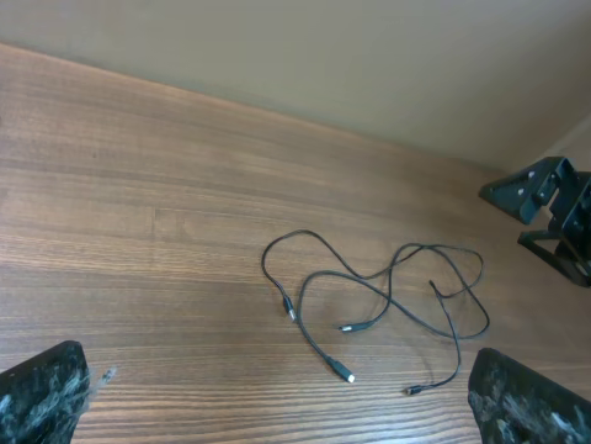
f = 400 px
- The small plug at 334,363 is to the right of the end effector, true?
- Yes.
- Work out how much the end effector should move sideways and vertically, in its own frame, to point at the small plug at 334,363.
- Right by 0.060 m and down by 0.288 m.
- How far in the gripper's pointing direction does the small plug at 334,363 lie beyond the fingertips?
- 0.284 m.
